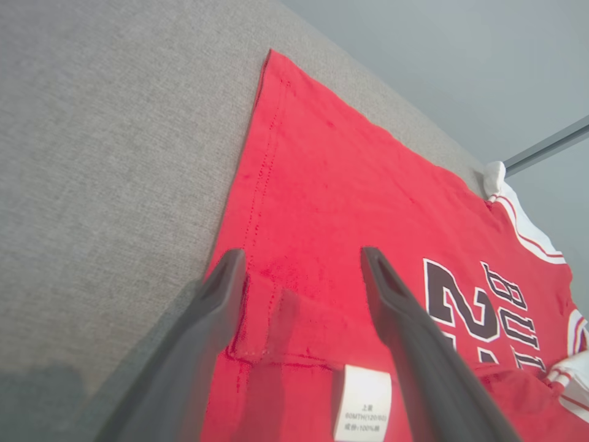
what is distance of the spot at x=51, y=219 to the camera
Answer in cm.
approximately 11.1cm
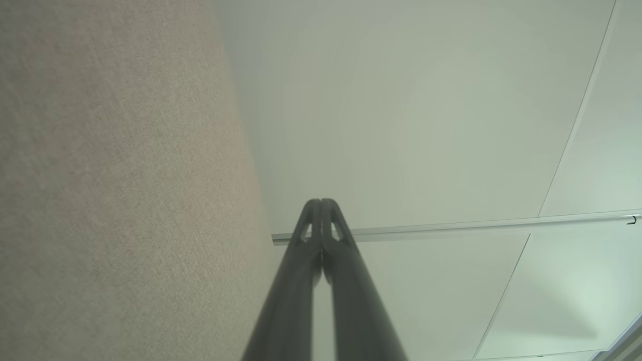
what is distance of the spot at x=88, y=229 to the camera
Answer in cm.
approximately 13.7cm
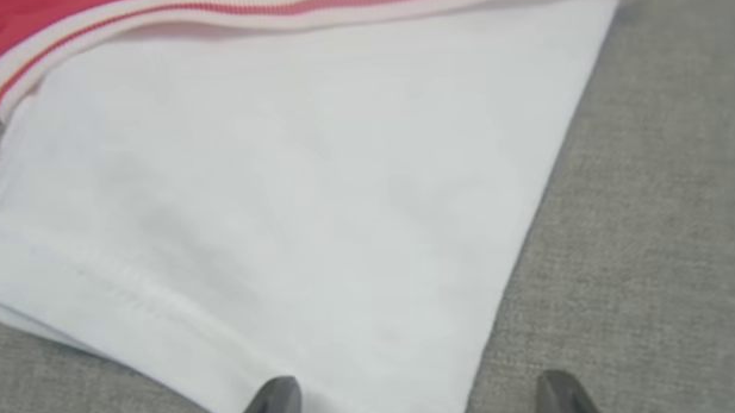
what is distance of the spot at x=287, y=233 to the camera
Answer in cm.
approximately 12.4cm
